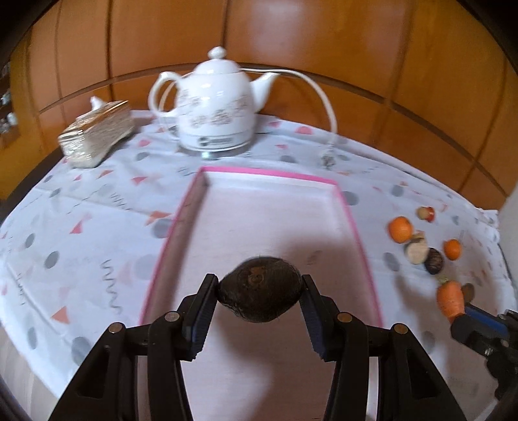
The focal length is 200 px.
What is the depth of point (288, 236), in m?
0.221
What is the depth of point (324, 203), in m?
0.267
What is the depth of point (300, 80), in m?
0.341
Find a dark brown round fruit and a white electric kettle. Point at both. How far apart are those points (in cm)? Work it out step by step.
Dark brown round fruit: pixel (261, 288), depth: about 10.5 cm
White electric kettle: pixel (218, 103), depth: about 26.3 cm
Gap across the image: about 23.3 cm
Depth gap = 26.3 - 10.5 = 15.8 cm
Straight-line distance = sqrt(gap across the image^2 + depth gap^2) = sqrt(23.3^2 + 15.8^2) = 28.2 cm
